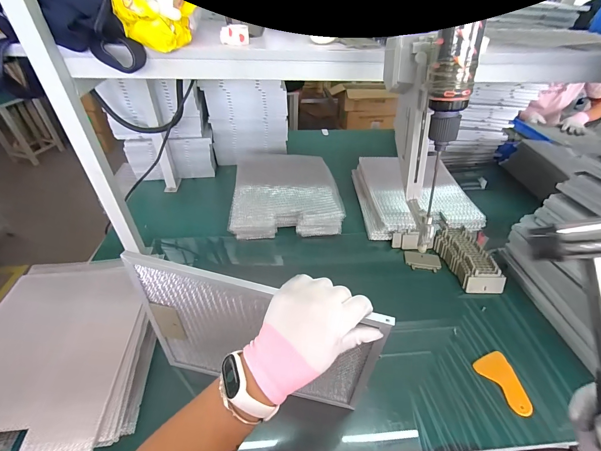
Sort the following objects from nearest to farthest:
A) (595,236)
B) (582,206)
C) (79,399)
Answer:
(595,236), (582,206), (79,399)

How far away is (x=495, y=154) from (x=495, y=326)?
0.680 metres

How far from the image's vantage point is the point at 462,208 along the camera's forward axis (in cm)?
80.3

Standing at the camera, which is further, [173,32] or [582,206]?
[582,206]

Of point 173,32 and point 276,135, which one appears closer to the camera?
point 173,32

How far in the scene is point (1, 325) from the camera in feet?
1.738

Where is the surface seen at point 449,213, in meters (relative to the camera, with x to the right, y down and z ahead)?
(0.404, -0.033, 0.795)

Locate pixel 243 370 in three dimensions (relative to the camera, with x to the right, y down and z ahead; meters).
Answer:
(-0.056, 0.142, 0.289)

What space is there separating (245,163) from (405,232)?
1.666ft

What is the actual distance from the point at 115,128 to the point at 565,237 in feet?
3.343

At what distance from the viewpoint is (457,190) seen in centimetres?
85.6

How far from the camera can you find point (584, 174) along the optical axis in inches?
20.09

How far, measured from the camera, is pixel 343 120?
2589mm

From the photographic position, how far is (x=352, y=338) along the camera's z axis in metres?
0.312

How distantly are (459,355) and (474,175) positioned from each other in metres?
0.701

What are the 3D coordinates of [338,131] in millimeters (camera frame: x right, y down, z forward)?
(165, -412, 1291)

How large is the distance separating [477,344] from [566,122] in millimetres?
1250

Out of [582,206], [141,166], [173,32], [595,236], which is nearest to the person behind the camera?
[595,236]

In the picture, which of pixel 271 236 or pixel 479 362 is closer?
pixel 479 362

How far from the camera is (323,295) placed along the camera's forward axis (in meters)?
0.300

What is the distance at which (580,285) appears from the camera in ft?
1.773

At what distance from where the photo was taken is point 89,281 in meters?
0.645

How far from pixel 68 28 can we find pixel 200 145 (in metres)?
0.504
